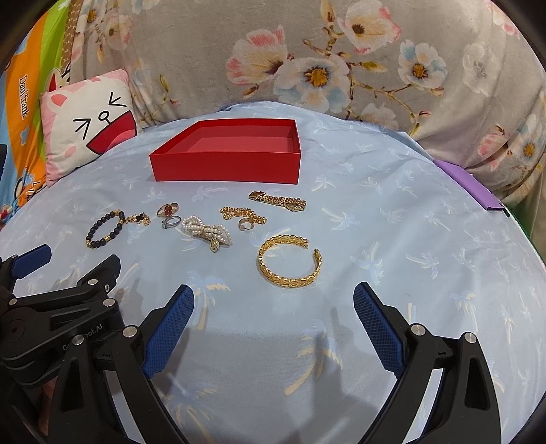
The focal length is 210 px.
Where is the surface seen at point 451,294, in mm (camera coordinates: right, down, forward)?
(188, 69, 158)

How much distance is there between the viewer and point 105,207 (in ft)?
0.83

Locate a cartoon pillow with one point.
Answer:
(85,126)

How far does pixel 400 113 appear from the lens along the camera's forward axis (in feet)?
1.60

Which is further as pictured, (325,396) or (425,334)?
(325,396)

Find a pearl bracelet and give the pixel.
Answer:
(206,234)

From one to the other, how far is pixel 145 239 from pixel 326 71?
58.2cm

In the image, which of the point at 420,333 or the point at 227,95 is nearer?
the point at 420,333

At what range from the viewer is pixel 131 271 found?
6.74 inches

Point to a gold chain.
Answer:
(243,212)

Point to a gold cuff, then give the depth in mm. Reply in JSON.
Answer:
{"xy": [290, 263], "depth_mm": 194}

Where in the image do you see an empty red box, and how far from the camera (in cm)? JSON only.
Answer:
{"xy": [225, 167], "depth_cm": 29.6}

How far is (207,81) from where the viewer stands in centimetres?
50.3

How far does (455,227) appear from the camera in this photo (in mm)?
253

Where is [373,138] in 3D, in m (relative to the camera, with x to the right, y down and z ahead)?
(0.250, -0.230, 0.459)

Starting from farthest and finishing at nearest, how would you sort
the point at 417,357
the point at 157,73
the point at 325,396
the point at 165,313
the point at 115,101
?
the point at 157,73 → the point at 115,101 → the point at 325,396 → the point at 165,313 → the point at 417,357

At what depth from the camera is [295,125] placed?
1.353ft

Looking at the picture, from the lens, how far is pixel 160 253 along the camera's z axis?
0.19 metres

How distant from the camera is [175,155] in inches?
11.14

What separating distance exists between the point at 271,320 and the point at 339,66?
2.000 ft

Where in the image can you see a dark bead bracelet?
[104, 229]

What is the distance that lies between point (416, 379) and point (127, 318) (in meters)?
0.19

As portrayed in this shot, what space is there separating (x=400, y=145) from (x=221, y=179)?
0.48 metres
